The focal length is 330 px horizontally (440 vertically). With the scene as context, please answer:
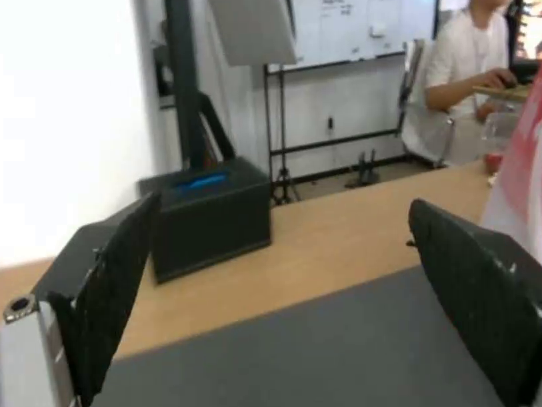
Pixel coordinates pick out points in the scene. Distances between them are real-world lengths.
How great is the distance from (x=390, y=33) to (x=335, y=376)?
9.718 feet

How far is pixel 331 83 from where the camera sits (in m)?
2.941

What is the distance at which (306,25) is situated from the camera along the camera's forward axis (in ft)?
8.547

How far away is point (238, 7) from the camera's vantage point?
61.75 inches

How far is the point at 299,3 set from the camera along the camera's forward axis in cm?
255.0

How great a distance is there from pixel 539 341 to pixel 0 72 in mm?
652

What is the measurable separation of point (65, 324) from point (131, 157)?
1.773 feet

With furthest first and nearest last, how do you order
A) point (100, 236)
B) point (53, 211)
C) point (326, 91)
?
point (326, 91)
point (53, 211)
point (100, 236)

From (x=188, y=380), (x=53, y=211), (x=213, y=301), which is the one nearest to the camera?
(x=188, y=380)

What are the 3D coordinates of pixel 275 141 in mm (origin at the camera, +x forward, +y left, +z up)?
(2884, -40, 416)

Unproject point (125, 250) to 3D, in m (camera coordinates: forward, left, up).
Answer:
(0.099, 0.045, -0.011)

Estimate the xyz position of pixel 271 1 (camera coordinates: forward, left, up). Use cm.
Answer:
(146.3, -0.3, 68.3)

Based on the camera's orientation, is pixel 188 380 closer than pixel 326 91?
Yes

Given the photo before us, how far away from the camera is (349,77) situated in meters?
2.975

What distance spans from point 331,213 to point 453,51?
1623 millimetres

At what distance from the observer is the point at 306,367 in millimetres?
352

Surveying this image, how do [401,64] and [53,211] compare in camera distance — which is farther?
[401,64]

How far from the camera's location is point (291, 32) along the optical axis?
5.041 feet

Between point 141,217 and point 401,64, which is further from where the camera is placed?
point 401,64

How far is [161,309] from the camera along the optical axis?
44.1 cm

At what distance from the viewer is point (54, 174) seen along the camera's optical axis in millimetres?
538

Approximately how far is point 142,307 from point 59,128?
27.8cm

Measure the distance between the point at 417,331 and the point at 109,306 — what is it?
0.377 m
